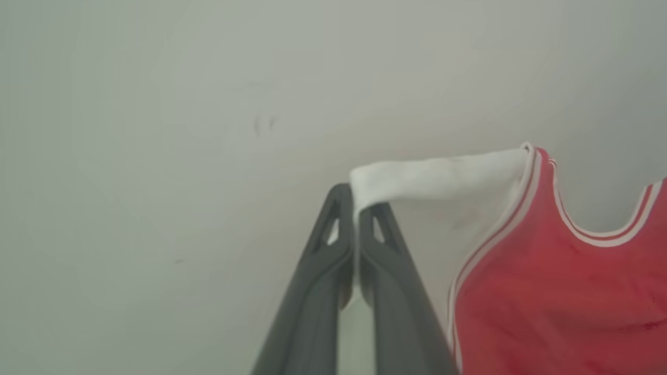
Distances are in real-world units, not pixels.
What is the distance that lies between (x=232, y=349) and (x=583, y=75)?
44.0cm

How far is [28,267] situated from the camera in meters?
0.317

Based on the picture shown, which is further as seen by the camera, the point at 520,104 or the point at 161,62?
the point at 520,104

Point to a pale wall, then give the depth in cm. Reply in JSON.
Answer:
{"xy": [111, 56], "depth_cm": 26.0}

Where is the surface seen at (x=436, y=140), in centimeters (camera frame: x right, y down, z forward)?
(9.4, -4.3, 33.6)

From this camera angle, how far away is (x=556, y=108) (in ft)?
1.124

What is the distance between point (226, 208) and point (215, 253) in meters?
0.047

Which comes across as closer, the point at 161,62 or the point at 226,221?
the point at 161,62

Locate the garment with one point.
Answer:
(611, 302)

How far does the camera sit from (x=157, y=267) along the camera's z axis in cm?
34.0

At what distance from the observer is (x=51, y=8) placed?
24.1 cm

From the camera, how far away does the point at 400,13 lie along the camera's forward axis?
279 millimetres

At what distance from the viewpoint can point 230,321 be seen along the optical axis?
380 millimetres

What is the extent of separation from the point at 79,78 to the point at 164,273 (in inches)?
6.74

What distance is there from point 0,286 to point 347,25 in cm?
34.6

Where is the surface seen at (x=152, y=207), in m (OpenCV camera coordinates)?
(-0.144, 0.015, 0.314)

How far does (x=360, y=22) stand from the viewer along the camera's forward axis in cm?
27.8

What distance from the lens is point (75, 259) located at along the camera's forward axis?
32.2cm
